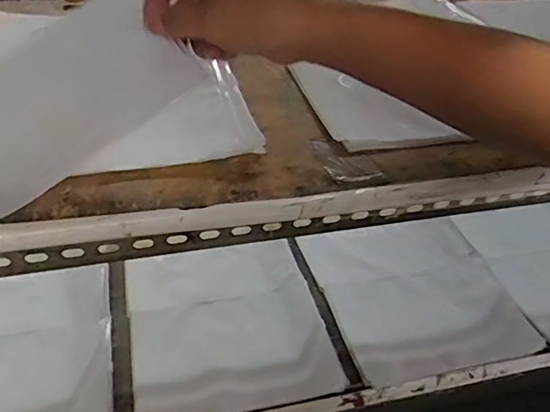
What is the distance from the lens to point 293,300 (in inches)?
28.94

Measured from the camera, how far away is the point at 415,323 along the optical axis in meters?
0.738

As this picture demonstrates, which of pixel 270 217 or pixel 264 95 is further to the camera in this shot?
pixel 264 95

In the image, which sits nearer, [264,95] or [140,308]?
[264,95]

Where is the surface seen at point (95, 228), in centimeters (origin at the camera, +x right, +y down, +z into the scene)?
(-12.4, 1.6, 34.9)

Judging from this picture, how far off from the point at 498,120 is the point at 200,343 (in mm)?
484

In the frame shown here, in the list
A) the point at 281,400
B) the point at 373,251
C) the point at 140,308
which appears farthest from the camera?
the point at 373,251

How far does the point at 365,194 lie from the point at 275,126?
0.392 ft

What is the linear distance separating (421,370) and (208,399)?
0.910 ft

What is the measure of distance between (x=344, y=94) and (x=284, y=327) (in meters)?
0.360

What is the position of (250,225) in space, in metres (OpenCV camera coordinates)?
(-0.019, 0.015, 0.394)

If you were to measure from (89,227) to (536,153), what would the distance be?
0.317m

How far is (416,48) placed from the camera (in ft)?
1.141

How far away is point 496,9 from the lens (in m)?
0.863

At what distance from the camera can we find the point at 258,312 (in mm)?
733

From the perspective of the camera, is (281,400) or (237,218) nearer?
(237,218)

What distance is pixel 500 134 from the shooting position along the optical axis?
36.7 centimetres

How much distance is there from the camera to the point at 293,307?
0.726 meters

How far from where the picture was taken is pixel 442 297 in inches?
30.74

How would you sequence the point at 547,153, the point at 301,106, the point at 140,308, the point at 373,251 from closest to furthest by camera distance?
the point at 547,153
the point at 301,106
the point at 140,308
the point at 373,251

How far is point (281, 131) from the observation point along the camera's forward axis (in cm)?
46.3

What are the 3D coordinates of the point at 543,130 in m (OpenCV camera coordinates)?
(0.180, -0.051, 0.347)

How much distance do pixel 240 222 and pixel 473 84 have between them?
0.625 feet
